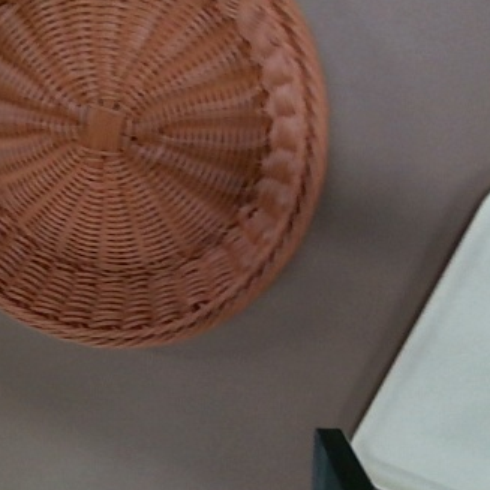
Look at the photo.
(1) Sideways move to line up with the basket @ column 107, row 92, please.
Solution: 1.7 inches left, roughly.
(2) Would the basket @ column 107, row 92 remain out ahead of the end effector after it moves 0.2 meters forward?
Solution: Yes.
